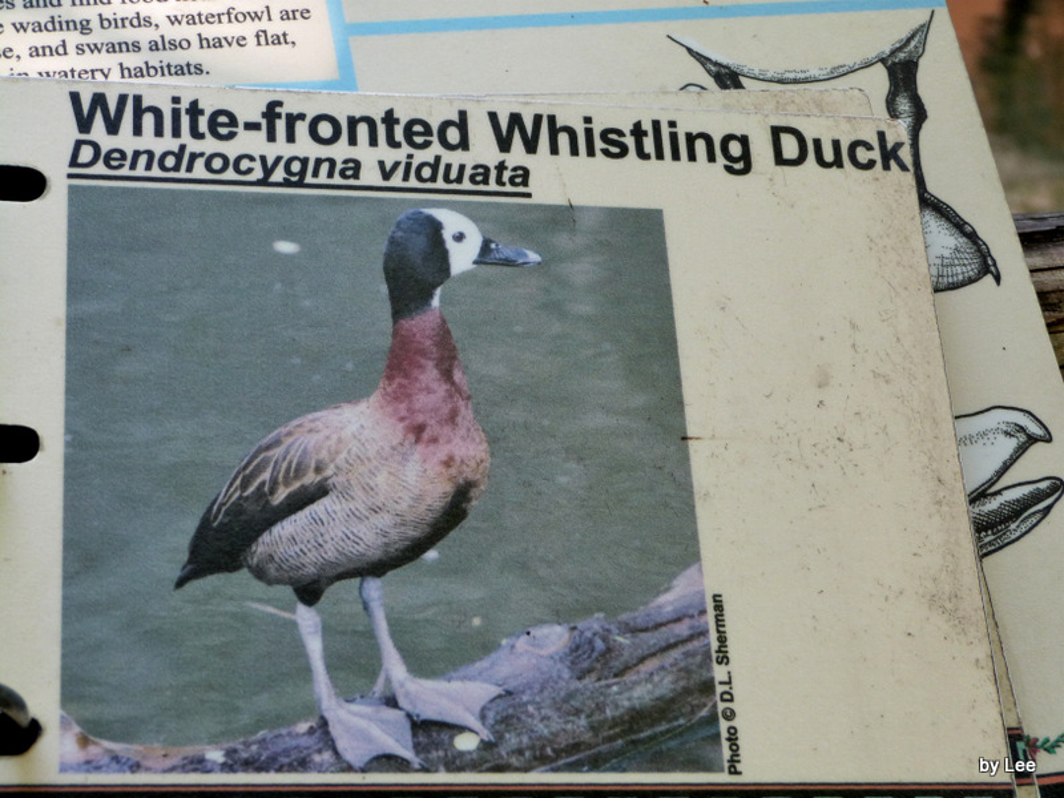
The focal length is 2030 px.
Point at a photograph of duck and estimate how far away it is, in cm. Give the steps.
Pixel: (359, 467)
Endpoints: (67, 515), (678, 419)
Span in pixels = √((678 − 67)² + (515 − 419)²) = 618 px
True span ≈ 13.3 cm
Distance = focal length × true span / span in pixels = 2030 × 13.3 / 618 = 43.7 cm
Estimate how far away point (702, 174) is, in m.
0.478
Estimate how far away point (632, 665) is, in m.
0.429
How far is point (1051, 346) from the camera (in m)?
0.513
